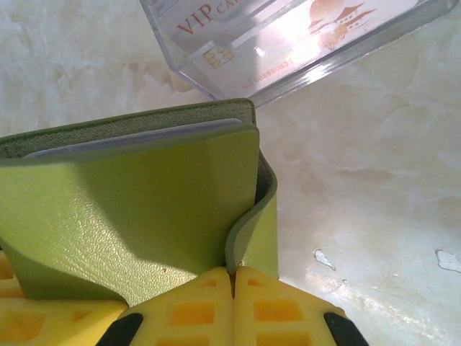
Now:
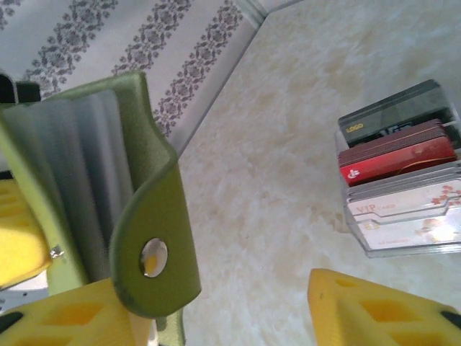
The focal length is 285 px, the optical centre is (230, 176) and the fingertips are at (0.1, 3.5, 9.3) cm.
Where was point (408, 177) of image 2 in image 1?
out of view
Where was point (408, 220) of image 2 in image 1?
[281, 14]
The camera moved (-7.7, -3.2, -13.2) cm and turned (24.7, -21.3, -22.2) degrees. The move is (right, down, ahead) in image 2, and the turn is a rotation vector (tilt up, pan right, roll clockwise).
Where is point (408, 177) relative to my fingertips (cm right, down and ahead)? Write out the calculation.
Match in image 1: out of view, so can't triangulate
Estimated depth ≈ 22.7 cm
Right of the camera ≈ 14.4 cm
Down from the camera ≈ 0.1 cm
From the fingertips = (right, down, depth) - fingertips = (14.4, 0.1, 22.7) - (0.1, 3.5, 9.3) = (14.3, -3.4, 13.4) cm
Between the fingers? no
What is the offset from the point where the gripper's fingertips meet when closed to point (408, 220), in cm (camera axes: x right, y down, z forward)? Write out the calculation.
Match in image 1: (281, 14)
Lens distortion: small
With the camera's turn undone = (281, 14) rotated by (-24.7, 21.3, 22.2) degrees = (428, 188)
Shift in y = 188 - 220 = -32 px
Pixels from centre = 188 - 176 = 12 px
Depth = (focal length * move down - pixels from centre * move ahead) / shift = (285 * (-3.2) - 12 * (-13.2)) / (-32) = (-912 - (-158.4)) / (-32) = -753.6 / (-32) = 23.6 cm
Right of the camera ≈ 15.0 cm
Down from the camera ≈ 3.7 cm
From the fingertips = (right, down, depth) - fingertips = (15.0, 3.7, 23.6) - (0.1, 3.5, 9.3) = (14.9, 0.2, 14.3) cm
Between the fingers? no
